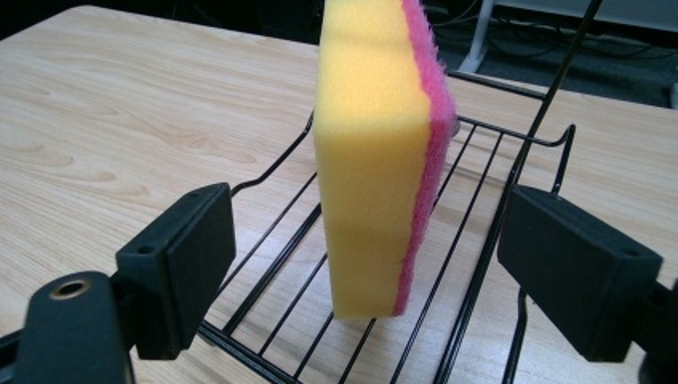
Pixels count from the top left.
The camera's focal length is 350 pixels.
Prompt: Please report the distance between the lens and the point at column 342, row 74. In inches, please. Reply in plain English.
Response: Roughly 3.3 in from the viewpoint.

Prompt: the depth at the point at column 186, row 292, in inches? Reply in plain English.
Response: Roughly 2.8 in from the viewpoint.

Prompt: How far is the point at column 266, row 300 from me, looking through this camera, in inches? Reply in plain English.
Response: Estimated at 7.8 in.

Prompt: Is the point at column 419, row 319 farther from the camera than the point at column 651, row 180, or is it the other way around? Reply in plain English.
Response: Probably the point at column 651, row 180.

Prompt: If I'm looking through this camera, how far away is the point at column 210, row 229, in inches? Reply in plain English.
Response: The camera is 3.3 in from the point at column 210, row 229.

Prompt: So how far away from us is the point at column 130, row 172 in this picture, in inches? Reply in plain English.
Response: I'd estimate 10.8 in.

